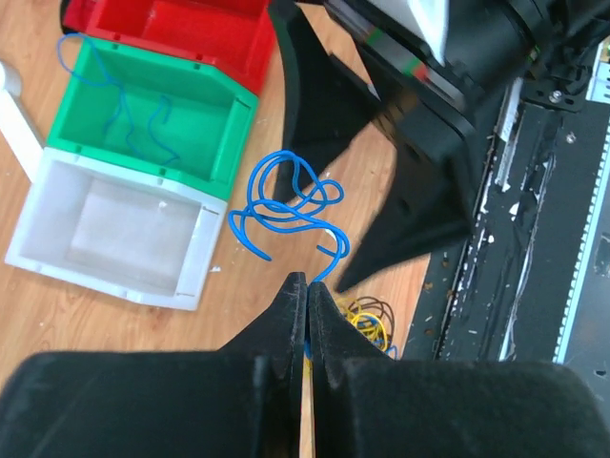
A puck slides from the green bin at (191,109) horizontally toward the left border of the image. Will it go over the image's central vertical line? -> no
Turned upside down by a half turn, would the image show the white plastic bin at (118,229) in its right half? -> yes
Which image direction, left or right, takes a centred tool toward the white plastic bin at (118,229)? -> left
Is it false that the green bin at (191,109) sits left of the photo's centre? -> no
